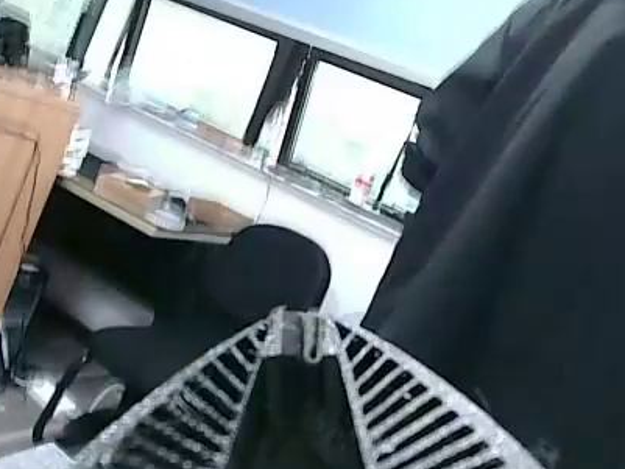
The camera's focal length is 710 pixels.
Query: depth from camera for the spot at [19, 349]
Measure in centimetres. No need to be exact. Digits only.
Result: 233
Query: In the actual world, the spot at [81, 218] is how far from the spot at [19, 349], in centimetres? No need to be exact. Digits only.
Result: 48
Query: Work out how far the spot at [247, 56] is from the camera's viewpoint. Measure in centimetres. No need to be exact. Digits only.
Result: 249
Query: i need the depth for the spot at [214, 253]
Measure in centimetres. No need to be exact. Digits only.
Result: 219
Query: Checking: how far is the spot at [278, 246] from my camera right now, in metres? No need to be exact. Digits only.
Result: 2.15
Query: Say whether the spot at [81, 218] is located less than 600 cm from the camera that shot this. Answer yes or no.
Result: Yes.
